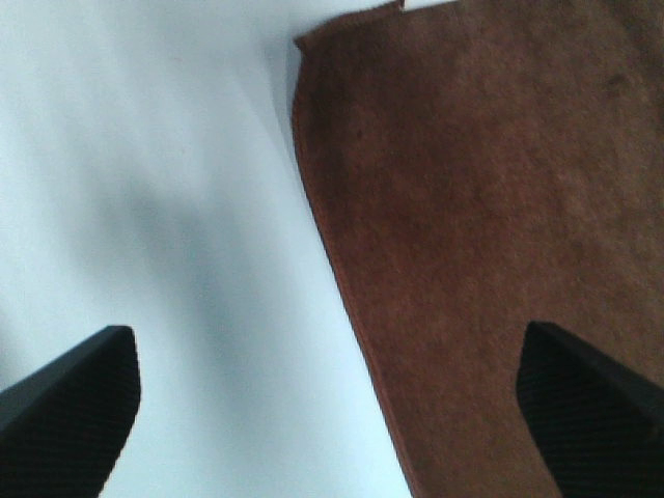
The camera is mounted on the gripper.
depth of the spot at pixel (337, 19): 19 centimeters
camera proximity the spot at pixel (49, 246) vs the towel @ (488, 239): The spot at pixel (49, 246)
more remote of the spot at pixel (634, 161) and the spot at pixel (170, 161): The spot at pixel (634, 161)
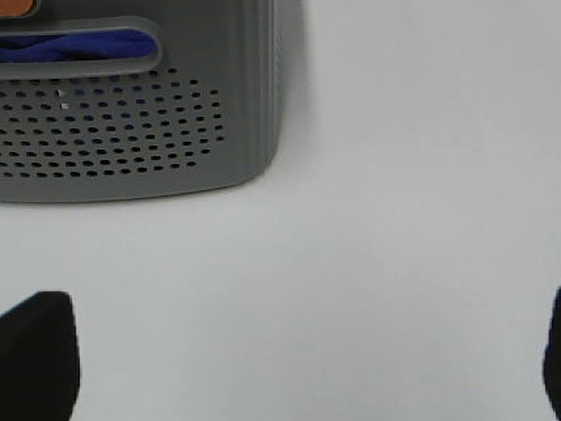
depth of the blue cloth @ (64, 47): 35 centimeters
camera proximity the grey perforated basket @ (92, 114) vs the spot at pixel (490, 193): The grey perforated basket @ (92, 114)
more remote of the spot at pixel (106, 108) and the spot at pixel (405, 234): The spot at pixel (405, 234)
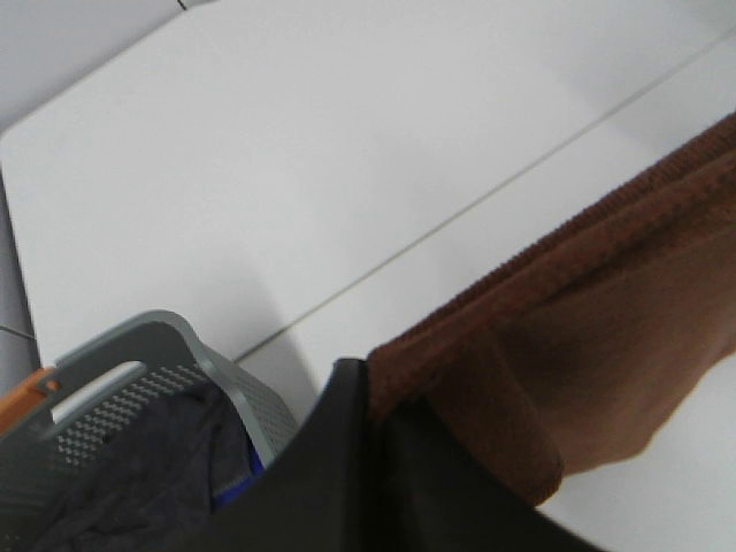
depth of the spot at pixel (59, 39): 92 centimeters
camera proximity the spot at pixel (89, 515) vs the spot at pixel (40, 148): The spot at pixel (89, 515)
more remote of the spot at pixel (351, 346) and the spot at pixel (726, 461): The spot at pixel (351, 346)
